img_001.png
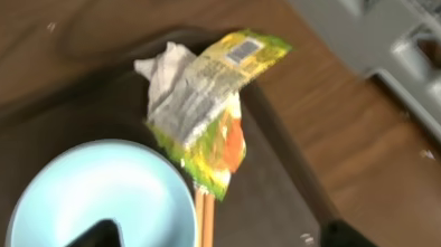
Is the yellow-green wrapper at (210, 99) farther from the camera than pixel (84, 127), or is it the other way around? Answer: pixel (84, 127)
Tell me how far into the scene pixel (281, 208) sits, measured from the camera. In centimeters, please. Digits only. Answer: 29.9
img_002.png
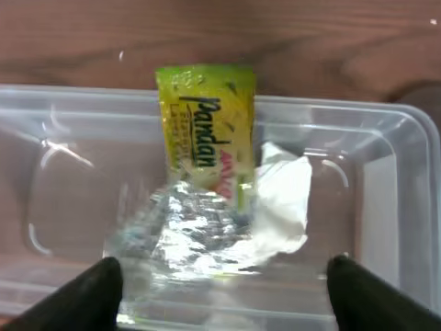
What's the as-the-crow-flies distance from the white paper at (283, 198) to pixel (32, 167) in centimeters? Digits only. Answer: 23.5
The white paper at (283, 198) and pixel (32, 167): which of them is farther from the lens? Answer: pixel (32, 167)
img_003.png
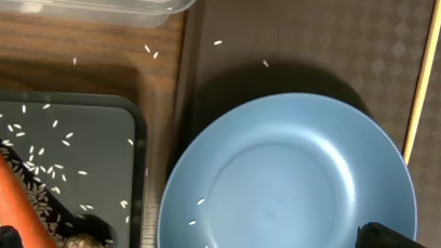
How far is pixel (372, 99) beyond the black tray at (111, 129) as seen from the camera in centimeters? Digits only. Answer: 4.7
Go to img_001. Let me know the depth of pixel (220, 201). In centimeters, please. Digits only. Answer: 29.7
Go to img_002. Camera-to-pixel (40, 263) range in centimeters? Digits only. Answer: 26.9
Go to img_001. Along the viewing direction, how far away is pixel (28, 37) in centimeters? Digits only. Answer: 32.6
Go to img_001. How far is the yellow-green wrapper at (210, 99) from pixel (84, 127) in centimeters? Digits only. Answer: 11.8
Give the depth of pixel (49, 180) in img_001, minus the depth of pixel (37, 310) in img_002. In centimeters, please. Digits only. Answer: 19.0
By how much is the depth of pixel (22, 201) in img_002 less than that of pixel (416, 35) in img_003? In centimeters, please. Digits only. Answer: 5.4
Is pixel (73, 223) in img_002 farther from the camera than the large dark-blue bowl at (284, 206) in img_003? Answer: nope
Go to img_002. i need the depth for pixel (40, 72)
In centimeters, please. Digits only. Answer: 30.7
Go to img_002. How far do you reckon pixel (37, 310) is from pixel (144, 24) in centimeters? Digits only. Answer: 30.4
